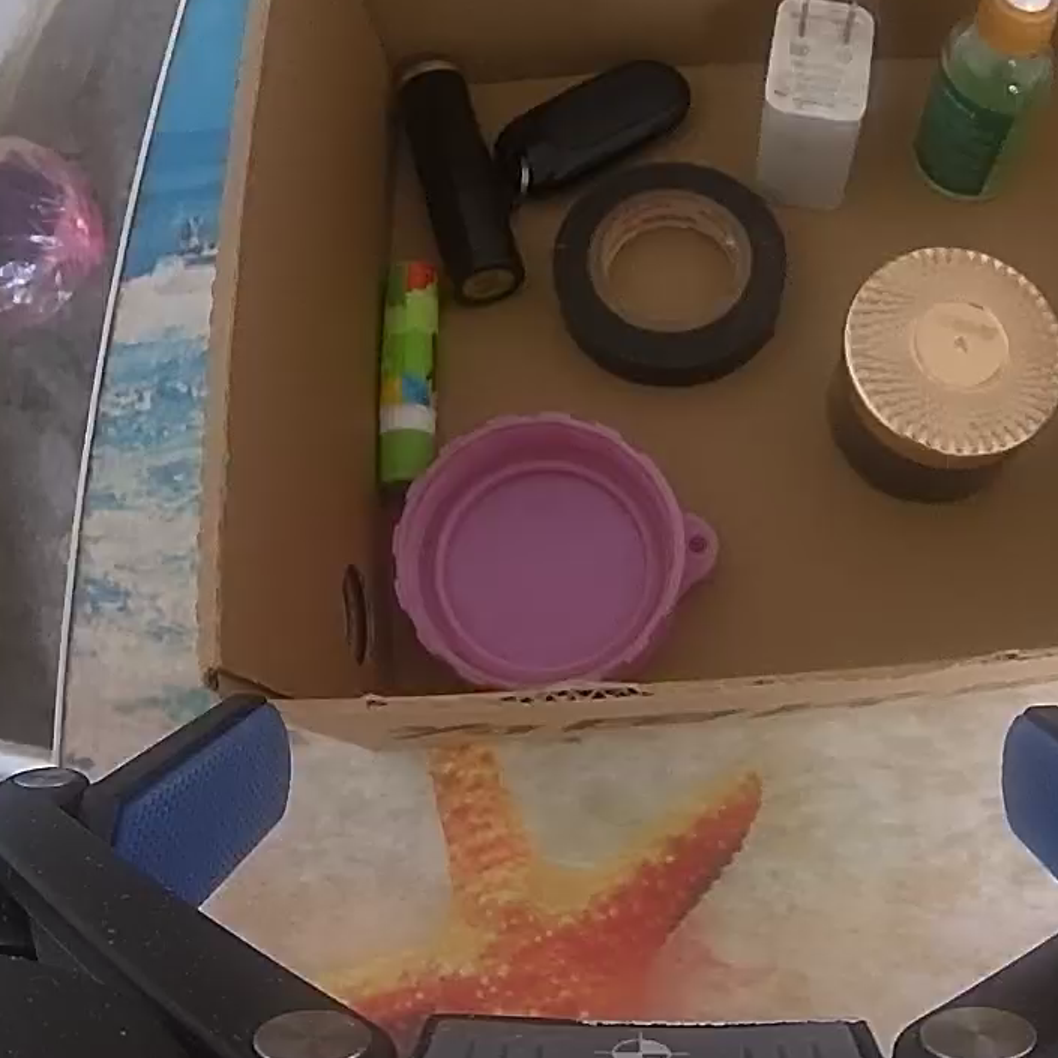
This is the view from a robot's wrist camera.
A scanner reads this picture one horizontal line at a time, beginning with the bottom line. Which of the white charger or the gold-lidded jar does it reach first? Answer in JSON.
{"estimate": "the gold-lidded jar"}
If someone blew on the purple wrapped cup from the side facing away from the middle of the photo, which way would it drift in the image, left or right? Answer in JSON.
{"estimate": "right"}
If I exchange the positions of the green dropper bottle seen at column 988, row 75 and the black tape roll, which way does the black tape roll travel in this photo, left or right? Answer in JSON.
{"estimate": "right"}
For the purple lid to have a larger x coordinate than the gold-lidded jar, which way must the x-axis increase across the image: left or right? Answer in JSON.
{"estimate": "left"}
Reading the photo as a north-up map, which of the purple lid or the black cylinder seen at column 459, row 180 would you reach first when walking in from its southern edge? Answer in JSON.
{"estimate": "the purple lid"}
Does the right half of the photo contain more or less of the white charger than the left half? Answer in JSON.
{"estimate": "more"}
